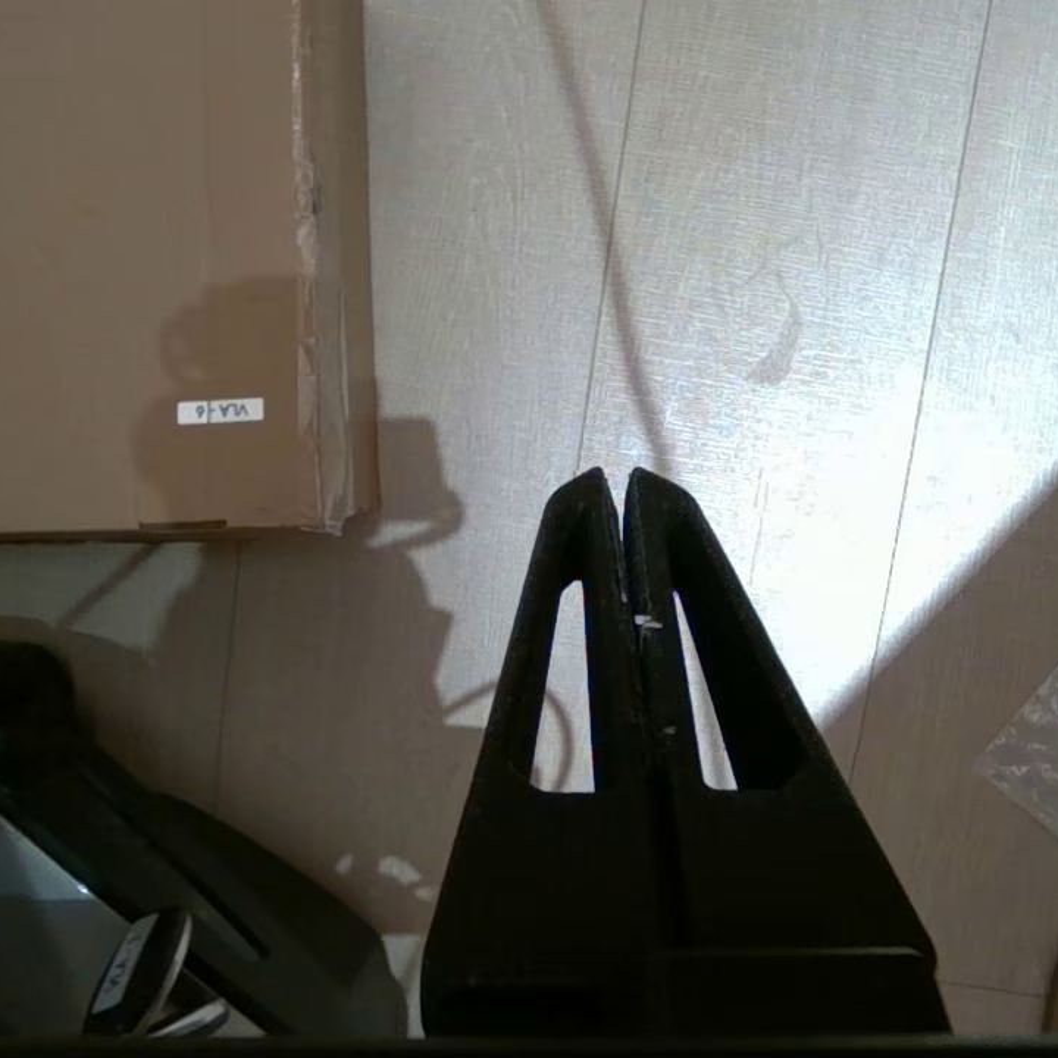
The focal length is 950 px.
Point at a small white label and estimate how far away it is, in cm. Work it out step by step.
Pixel: (200, 413)
Opposite edges: (176, 414), (263, 409)
Apparent size = √((263 − 176)² + (414 − 409)²) = 87 px
Actual size ≈ 4.0 cm
Depth = focal length × actual size ÷ apparent size = 950 × 4.0 ÷ 87 = 43.7 cm
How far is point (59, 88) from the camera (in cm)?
42.4
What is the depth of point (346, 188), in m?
0.49
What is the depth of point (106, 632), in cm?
60.9
